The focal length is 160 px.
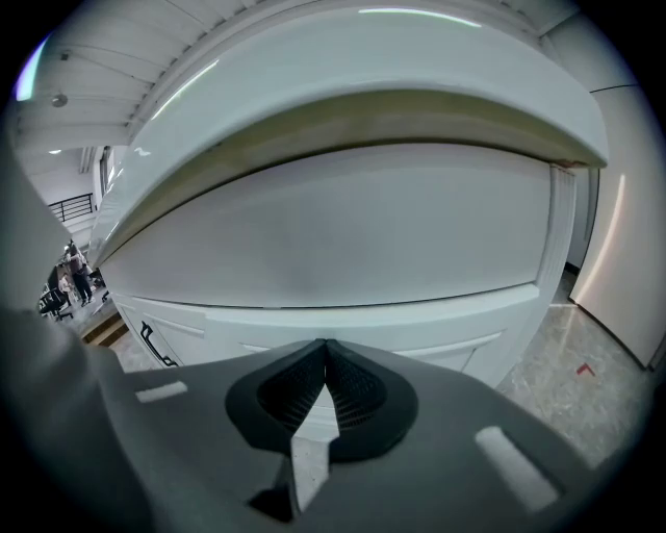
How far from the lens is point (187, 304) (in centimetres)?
14.1

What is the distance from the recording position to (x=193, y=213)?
89 millimetres

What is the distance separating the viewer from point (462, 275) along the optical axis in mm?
106
